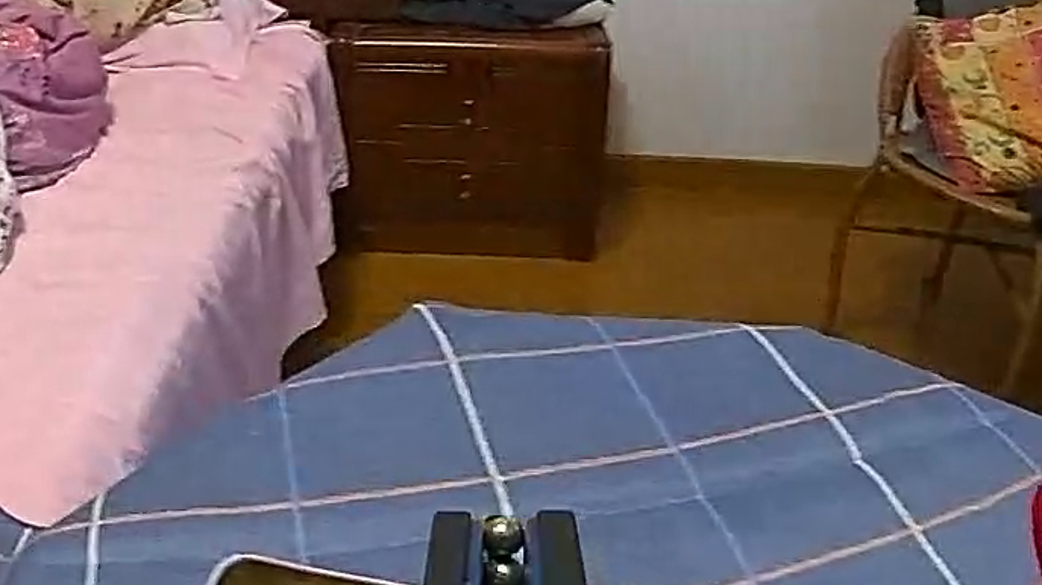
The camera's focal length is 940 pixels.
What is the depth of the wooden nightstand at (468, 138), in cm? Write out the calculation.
True size ≈ 44.3 cm
Endpoints: (466, 251), (470, 29)
Size in pixels = √((470 − 466)² + (251 − 29)²) = 222 px
Depth = focal length × true size / size in pixels = 940 × 44.3 / 222 = 187.6 cm
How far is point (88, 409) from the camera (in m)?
0.697
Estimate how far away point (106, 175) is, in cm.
111.0
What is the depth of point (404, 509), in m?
0.405
